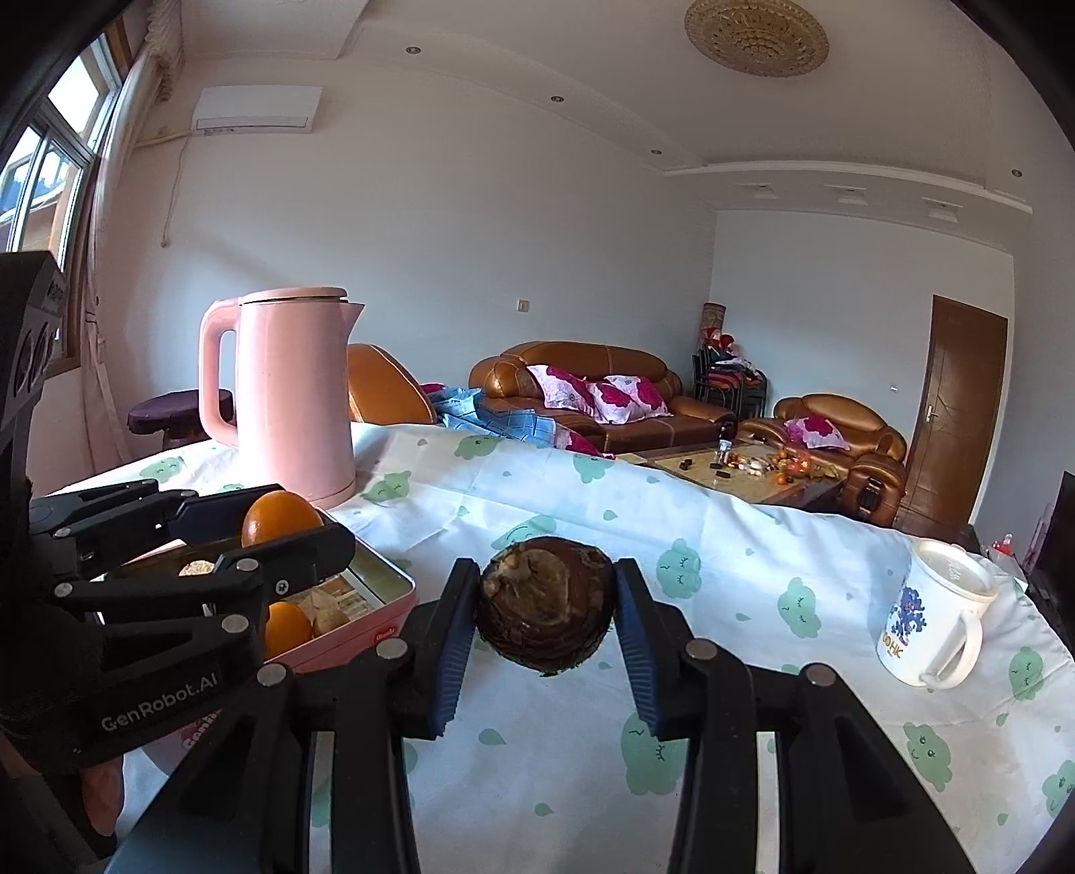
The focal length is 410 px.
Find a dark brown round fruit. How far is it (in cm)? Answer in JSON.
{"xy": [546, 612], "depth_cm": 10.0}
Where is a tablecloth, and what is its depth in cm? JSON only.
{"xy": [706, 585], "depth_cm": 33.5}
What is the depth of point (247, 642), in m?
0.067
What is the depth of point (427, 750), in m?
0.165
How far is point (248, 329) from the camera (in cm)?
31.7
